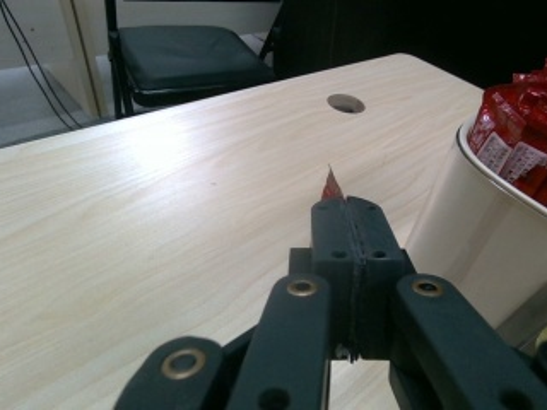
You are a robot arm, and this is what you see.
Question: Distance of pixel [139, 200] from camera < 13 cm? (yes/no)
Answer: No.

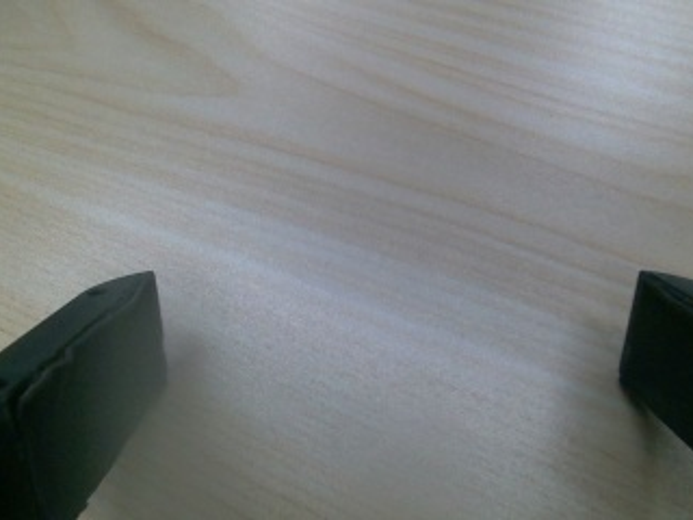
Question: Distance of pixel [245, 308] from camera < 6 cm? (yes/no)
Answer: No.

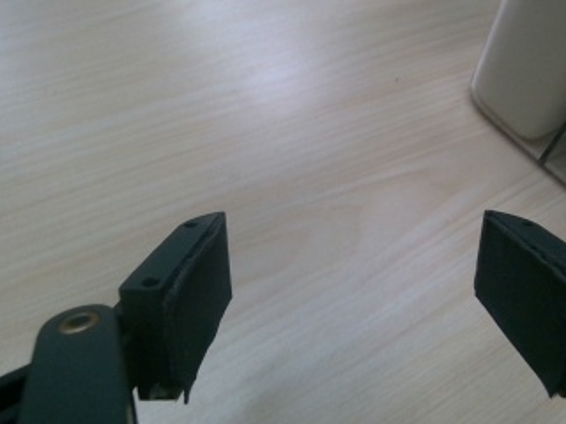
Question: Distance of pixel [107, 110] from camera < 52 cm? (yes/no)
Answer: Yes.

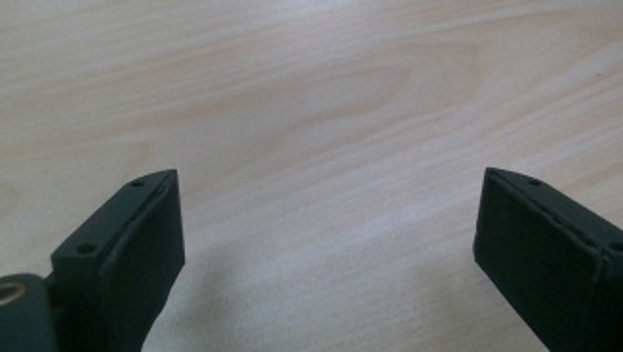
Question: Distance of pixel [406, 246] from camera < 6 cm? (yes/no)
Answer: No.

